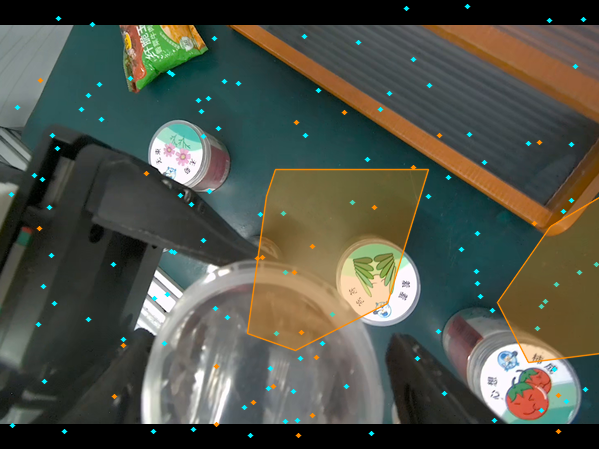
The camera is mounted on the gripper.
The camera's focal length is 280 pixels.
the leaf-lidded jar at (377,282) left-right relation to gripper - right
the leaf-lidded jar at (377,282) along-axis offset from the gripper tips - 16.4 cm
